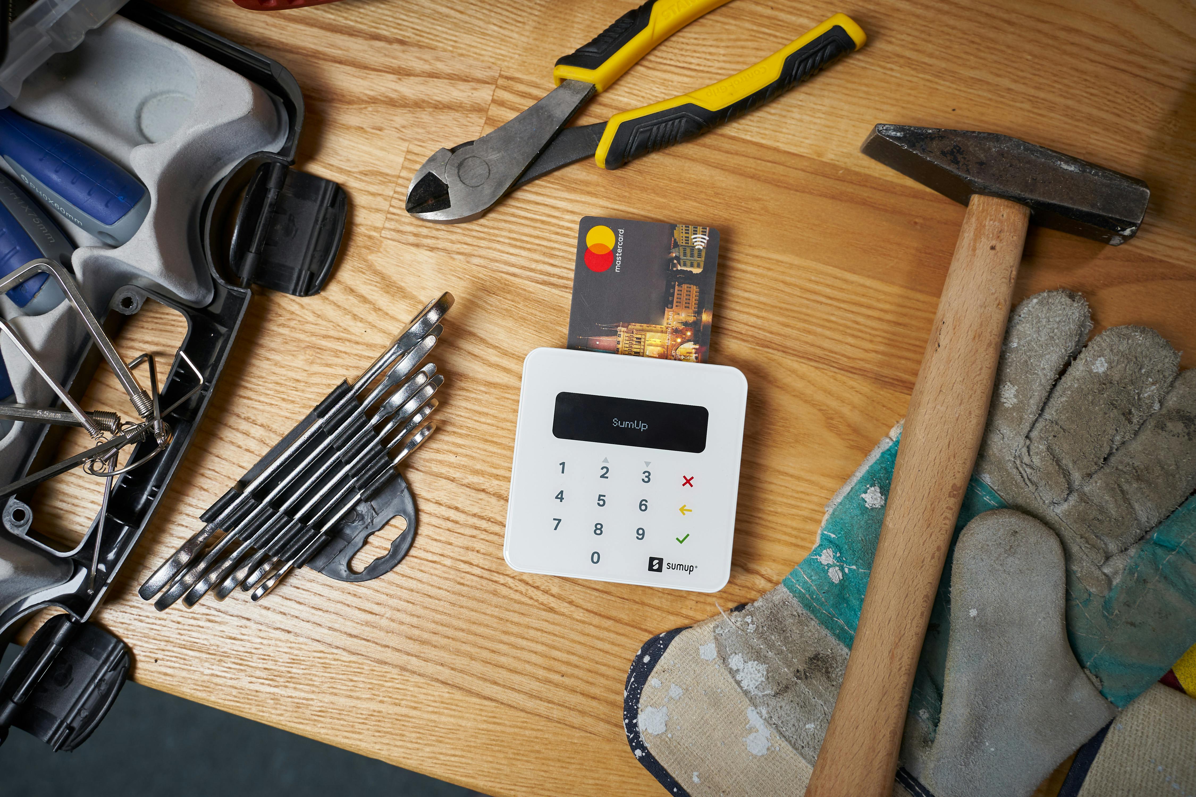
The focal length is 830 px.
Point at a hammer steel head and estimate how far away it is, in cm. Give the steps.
Position in the image: (1015, 177)
Edge pixels: (870, 136), (1145, 213)
Apparent size = sqrt((1145 - 870)^2 + (213 - 136)^2) = 286 px
True size: about 10.3 cm
Depth = focal length * true size / apparent size = 830 * 10.3 / 286 = 29.9 cm
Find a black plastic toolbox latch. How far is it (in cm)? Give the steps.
Position in the image: (287, 229)
Edge pixels: (274, 289), (302, 172)
Apparent size = sqrt((302 - 274)^2 + (289 - 172)^2) = 120 px
True size: about 4.5 cm
Depth = focal length * true size / apparent size = 830 * 4.5 / 120 = 31.1 cm
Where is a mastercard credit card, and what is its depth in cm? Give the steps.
Position in the image: (644, 288)
Edge pixels: (573, 279), (713, 298)
Apparent size = sqrt((713 - 573)^2 + (298 - 279)^2) = 141 px
True size: about 5.3 cm
Depth = focal length * true size / apparent size = 830 * 5.3 / 141 = 31.2 cm
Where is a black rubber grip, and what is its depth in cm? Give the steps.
Position in the image: (703, 118)
Edge pixels: (605, 161), (854, 42)
Apparent size = sqrt((854 - 605)^2 + (161 - 42)^2) = 276 px
True size: about 10.5 cm
Depth = focal length * true size / apparent size = 830 * 10.5 / 276 = 31.6 cm
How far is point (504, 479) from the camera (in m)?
0.313
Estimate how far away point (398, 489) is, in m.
0.309
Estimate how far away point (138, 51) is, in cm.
30.9
